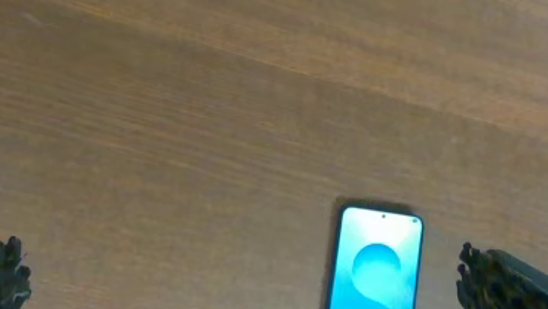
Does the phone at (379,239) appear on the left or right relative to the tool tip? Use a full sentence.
To bring the tool in line with the phone at (379,239), nudge it right.
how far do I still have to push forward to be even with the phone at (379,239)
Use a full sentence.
Ignoring sideways offset, the phone at (379,239) is ahead of the fingertips along the tool axis by 24.5 centimeters.
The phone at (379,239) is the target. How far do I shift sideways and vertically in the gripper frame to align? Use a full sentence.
The sideways and vertical offset from the gripper's axis to the phone at (379,239) is 10.7 centimeters right and 21.4 centimeters down.
